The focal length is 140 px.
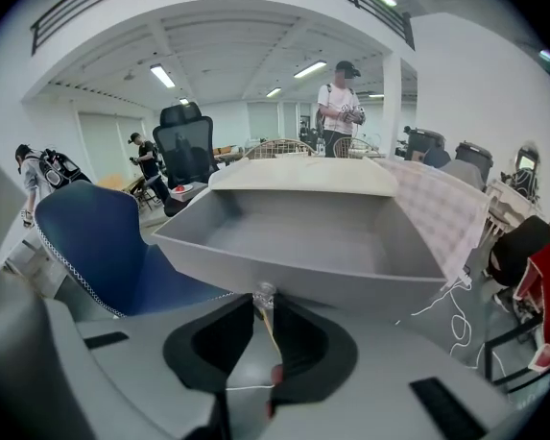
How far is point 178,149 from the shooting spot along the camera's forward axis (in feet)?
3.346

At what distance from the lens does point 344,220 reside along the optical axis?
18.9 centimetres

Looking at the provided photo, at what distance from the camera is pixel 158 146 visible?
3.082ft

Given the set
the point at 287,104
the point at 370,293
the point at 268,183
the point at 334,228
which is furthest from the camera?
the point at 287,104

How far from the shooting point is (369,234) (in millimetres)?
170

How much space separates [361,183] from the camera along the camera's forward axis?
0.155 m

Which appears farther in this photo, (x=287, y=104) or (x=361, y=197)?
(x=287, y=104)

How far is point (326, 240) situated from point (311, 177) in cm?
8.0

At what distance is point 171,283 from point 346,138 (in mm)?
1764

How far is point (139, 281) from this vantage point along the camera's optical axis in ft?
1.211

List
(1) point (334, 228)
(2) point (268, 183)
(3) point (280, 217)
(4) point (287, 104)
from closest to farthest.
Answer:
(2) point (268, 183), (1) point (334, 228), (3) point (280, 217), (4) point (287, 104)

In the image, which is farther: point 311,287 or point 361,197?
point 361,197

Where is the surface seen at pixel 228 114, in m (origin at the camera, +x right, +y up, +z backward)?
(-1.738, 4.136, -4.840)

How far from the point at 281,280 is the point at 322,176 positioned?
0.137m

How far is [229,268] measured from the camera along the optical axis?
0.347 feet

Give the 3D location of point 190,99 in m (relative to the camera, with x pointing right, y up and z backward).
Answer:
(-2.828, 4.216, -3.735)

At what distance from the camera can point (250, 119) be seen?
5.173m

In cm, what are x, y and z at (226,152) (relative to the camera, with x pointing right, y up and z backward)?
(-198.8, 281.7, -551.9)

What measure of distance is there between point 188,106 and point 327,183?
1.436 meters

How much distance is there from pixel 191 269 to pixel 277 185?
0.121 meters

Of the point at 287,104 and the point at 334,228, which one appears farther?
the point at 287,104

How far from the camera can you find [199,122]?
40.18 inches

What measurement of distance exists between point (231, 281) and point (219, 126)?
6.402m
